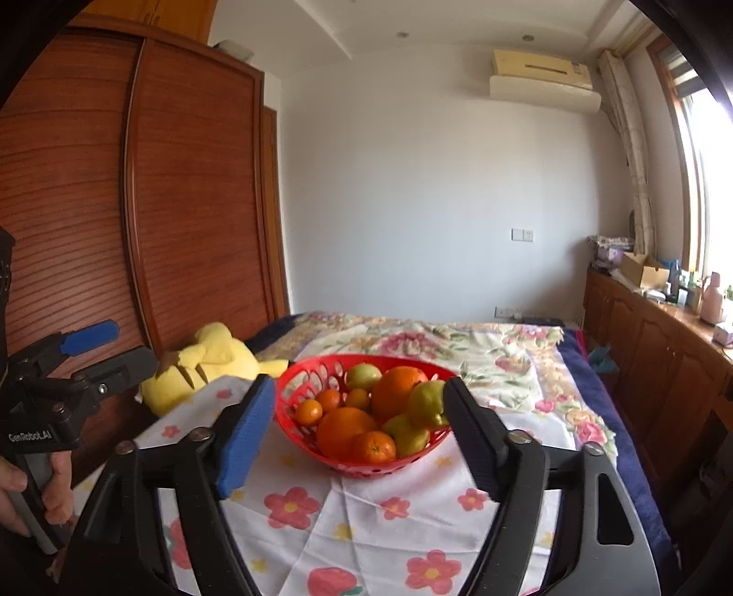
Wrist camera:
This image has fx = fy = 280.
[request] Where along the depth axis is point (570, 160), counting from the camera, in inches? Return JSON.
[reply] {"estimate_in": 56.4}
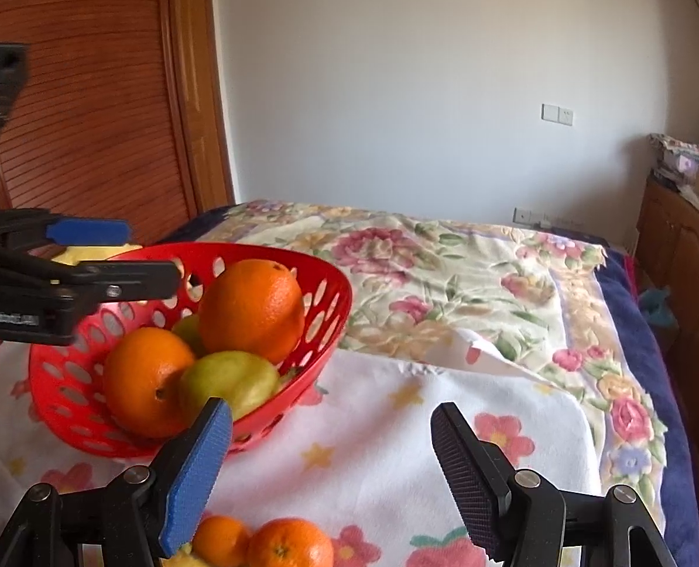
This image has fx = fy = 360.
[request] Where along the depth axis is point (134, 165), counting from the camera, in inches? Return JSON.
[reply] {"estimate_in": 37.7}
